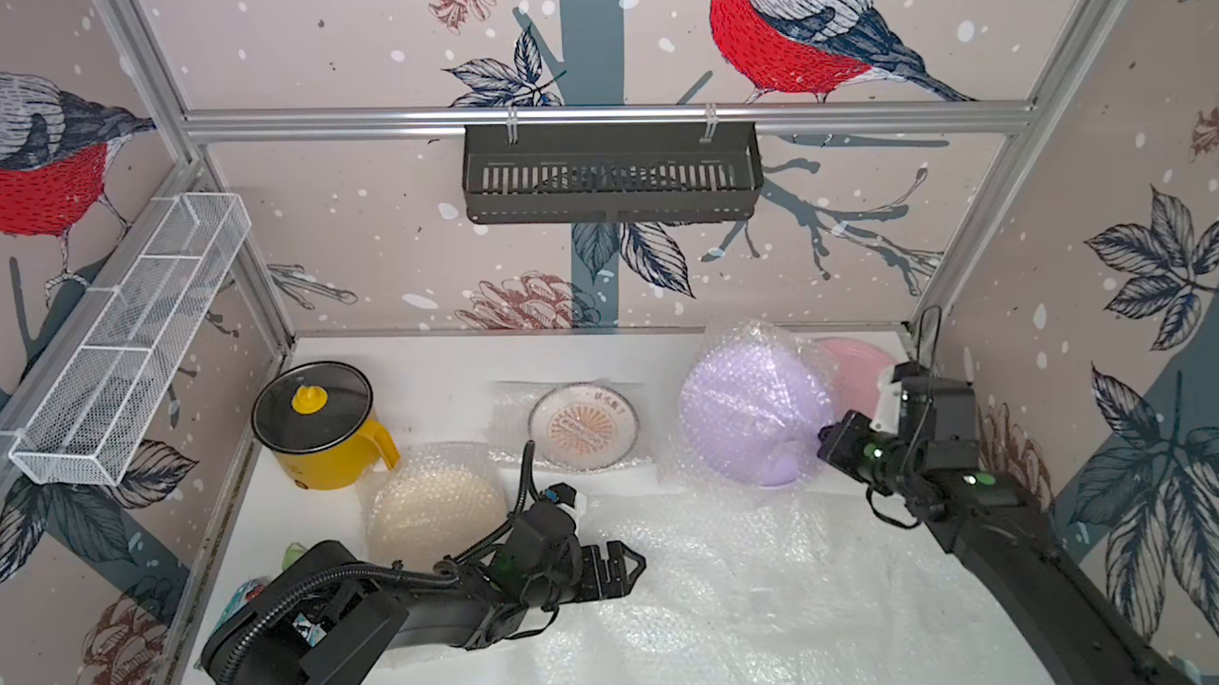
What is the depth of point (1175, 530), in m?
0.724
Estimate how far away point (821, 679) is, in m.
0.839
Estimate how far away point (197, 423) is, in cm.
101.3
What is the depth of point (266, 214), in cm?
108.2
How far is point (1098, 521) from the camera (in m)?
0.844
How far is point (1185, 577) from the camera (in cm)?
71.6
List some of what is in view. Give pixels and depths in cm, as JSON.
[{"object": "yellow pot with black lid", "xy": [314, 416], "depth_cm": 95.3}, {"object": "black hanging wire basket", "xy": [535, 176], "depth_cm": 108.2}, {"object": "white wire mesh shelf", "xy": [90, 430], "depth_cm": 70.7}]
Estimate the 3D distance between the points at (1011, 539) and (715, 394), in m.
0.383
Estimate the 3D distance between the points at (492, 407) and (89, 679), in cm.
61.5
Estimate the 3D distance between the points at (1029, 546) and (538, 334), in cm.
89.8
